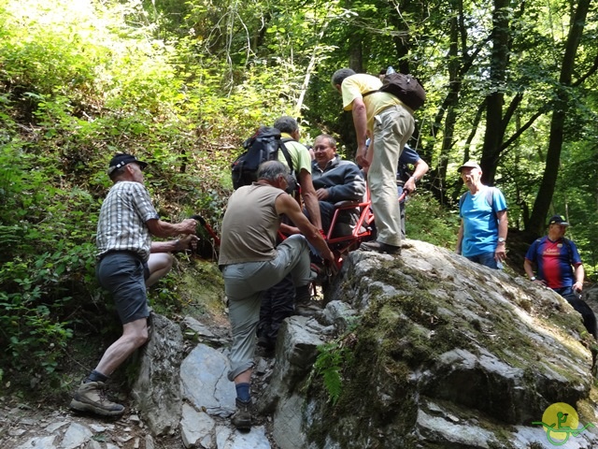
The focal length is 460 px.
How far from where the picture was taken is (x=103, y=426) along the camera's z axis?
3.69 meters

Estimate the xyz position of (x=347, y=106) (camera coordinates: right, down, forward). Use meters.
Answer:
(0.53, -1.29, 5.02)

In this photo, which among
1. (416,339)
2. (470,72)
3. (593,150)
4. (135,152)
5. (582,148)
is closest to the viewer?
(416,339)

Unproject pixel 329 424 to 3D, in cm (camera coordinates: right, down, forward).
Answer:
(22, 147, 338)

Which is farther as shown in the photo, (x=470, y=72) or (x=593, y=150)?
(x=593, y=150)

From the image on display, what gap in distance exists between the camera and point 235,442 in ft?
12.2

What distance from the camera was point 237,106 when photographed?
896 cm

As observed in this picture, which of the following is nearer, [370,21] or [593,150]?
[370,21]

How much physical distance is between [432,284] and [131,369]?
288 cm

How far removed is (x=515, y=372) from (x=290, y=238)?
223cm

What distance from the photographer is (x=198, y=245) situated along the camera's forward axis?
692cm

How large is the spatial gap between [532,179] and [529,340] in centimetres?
1533

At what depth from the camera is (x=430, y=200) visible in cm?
1277

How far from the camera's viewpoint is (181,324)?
5121 mm

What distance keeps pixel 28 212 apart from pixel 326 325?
3.34 meters

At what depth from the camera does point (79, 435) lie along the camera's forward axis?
3.53 meters

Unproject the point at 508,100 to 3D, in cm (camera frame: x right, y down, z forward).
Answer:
(852, -503, 1866)

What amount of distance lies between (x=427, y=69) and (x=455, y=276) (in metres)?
9.12

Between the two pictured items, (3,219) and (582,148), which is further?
(582,148)

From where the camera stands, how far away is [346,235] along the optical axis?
18.5ft

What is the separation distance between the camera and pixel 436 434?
2.79 m

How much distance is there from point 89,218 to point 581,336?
18.5ft

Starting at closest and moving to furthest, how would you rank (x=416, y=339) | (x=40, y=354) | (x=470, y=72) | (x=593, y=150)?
(x=416, y=339) → (x=40, y=354) → (x=470, y=72) → (x=593, y=150)
